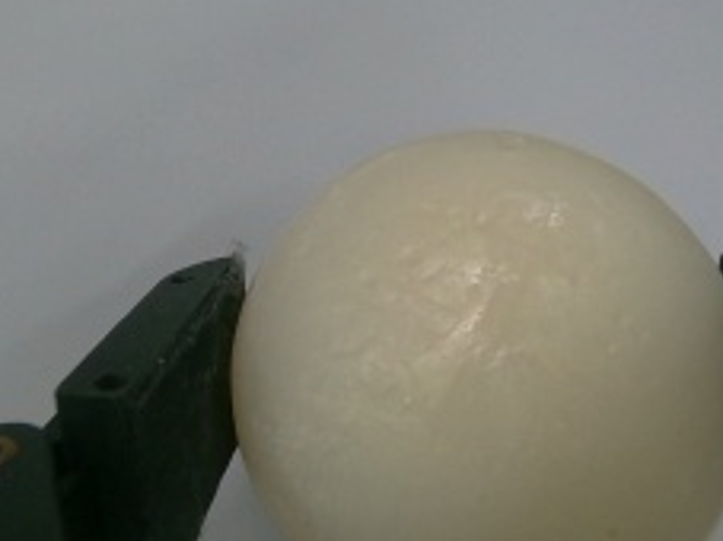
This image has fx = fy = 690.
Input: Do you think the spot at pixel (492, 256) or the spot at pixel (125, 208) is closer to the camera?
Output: The spot at pixel (492, 256).
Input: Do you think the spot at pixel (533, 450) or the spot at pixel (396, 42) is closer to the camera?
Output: The spot at pixel (533, 450).
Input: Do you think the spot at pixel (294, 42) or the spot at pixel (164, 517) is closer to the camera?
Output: The spot at pixel (164, 517).
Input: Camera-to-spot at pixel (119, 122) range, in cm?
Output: Approximately 16.4 cm.
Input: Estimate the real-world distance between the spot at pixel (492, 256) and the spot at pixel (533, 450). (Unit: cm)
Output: Approximately 2.1 cm.
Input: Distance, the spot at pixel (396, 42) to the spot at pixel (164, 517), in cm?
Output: Approximately 13.6 cm.
